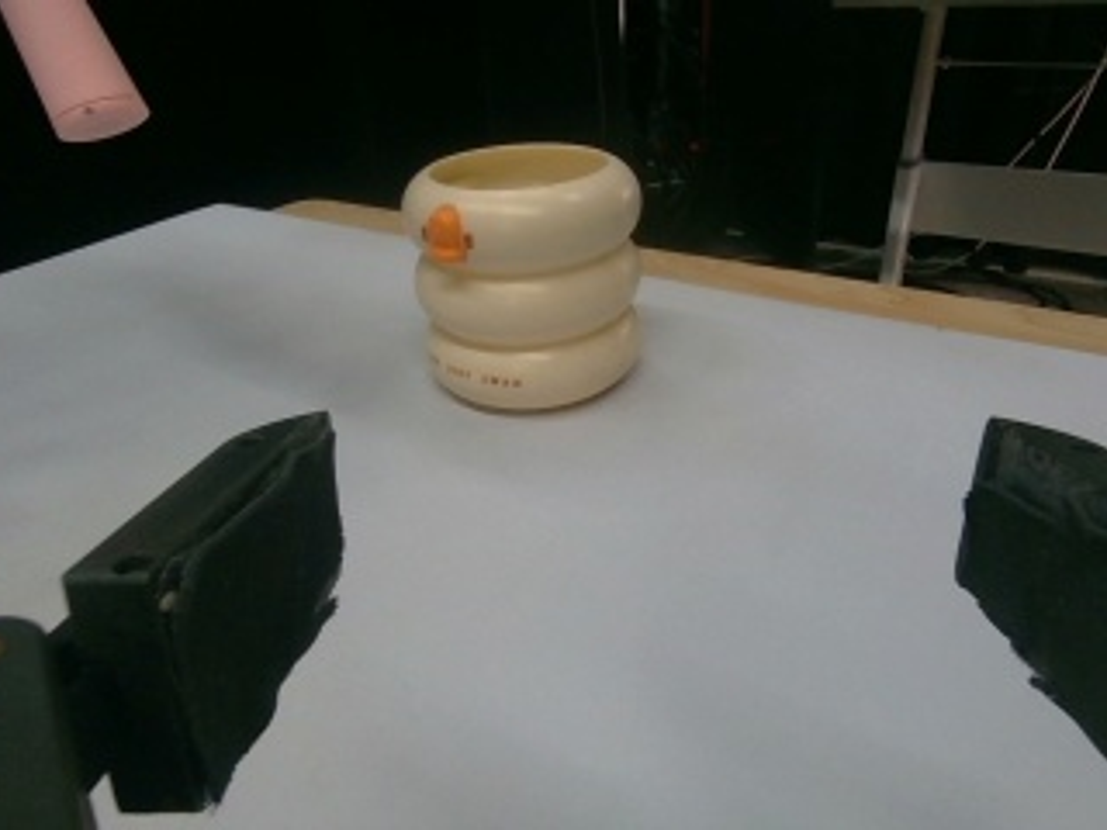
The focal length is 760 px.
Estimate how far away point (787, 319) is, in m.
0.406
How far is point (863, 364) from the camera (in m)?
0.360
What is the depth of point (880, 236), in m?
2.014
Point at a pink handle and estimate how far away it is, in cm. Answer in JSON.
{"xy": [77, 74], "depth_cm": 25.6}
